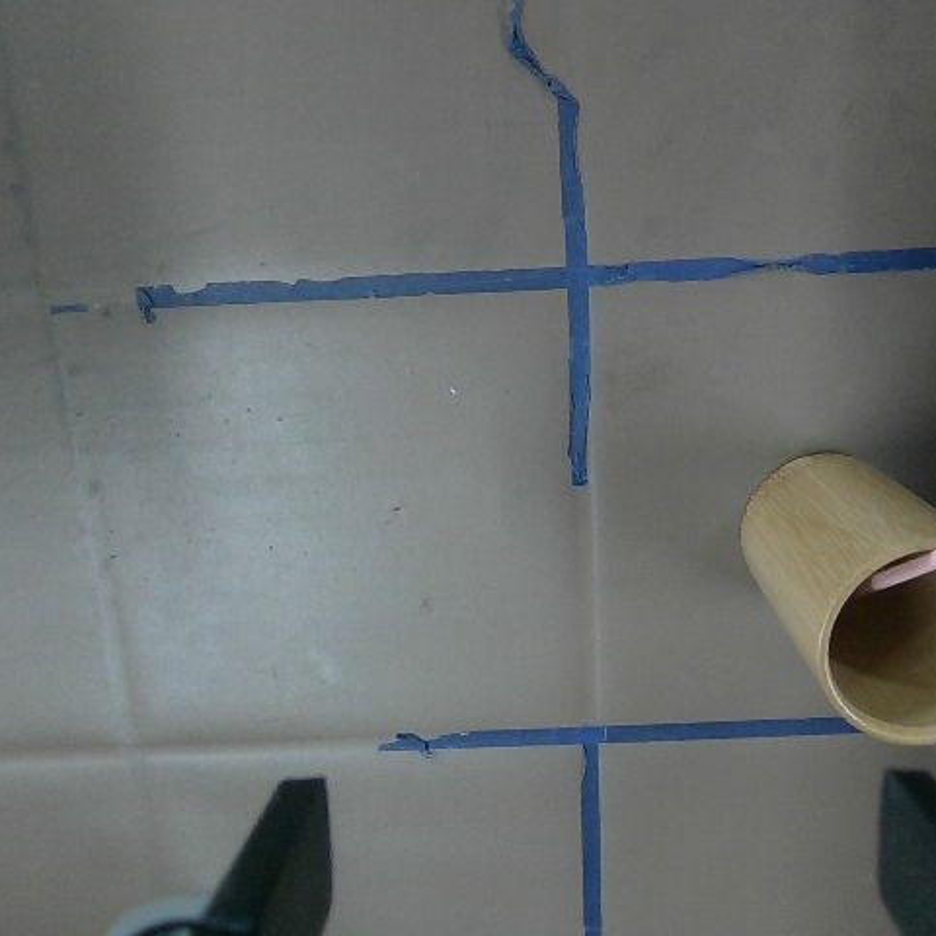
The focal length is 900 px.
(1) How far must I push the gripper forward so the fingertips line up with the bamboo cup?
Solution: approx. 21.7 cm
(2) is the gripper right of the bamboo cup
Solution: nope
